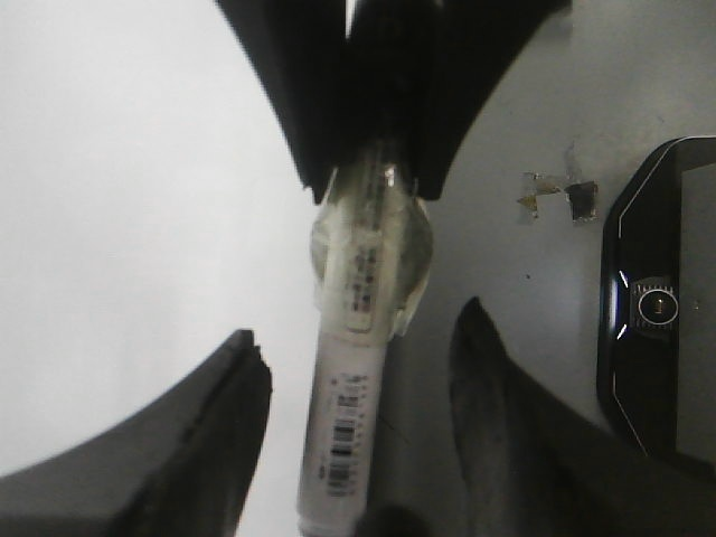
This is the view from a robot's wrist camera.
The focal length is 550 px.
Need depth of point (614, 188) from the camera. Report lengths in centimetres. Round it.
104 centimeters.

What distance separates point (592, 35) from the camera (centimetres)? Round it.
111 centimeters.

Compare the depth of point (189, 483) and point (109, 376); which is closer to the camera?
Point (189, 483).

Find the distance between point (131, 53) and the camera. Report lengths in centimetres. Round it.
31 centimeters.

